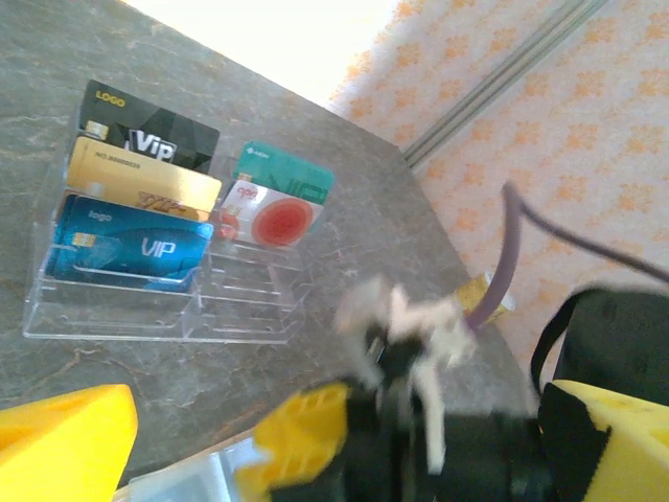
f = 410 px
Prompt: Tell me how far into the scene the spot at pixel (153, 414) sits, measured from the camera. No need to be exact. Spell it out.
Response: ten inches

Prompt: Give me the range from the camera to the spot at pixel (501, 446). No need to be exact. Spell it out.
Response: seven inches

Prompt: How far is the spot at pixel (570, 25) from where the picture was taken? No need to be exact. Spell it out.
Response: twenty-nine inches

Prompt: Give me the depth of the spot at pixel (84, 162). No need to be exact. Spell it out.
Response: nine inches

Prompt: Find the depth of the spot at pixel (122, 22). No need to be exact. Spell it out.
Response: nineteen inches

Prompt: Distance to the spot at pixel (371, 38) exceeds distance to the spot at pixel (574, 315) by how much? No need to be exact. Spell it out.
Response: twenty inches

